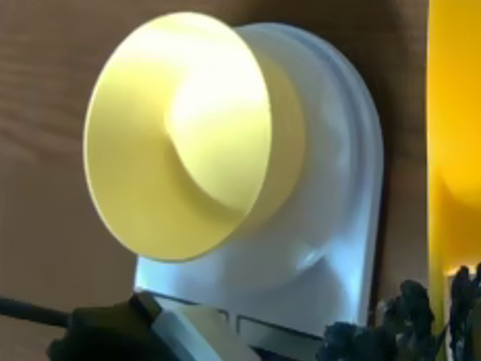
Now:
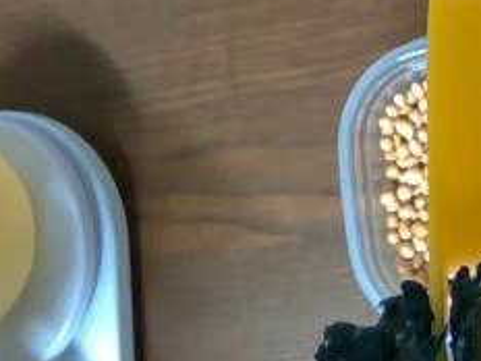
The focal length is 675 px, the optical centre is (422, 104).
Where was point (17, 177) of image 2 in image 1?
[297, 92]
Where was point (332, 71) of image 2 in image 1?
out of view
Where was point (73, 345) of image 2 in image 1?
[322, 263]
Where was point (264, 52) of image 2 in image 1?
out of view
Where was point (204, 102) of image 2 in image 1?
out of view
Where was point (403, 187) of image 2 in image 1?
out of view
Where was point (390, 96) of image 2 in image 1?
out of view
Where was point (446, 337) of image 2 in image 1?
on the gripper
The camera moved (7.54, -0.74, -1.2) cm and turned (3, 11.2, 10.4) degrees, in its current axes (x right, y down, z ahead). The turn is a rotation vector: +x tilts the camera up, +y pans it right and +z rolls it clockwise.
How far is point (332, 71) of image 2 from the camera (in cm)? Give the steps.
In image 1: out of view, so can't triangulate
Depth by eye ≈ 34.6 cm
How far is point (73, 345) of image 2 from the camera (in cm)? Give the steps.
In image 1: (322, 263)
Lens distortion: small
Corrected for the turn = (322, 263) rotated by (-3, -11.2, -10.4) degrees = (216, 338)
Disparity in x = 216 - 73 = 143 px
Pixels from centre = 216 - 422 = -206 px
Depth = (focal length × move right - pixels from centre × move ahead) / disparity = (675 × 7.54 - (-206) × (-1.2)) / 143 = (5089.5 - 247.2) / 143 = 4842.3 / 143 = 33.9 cm
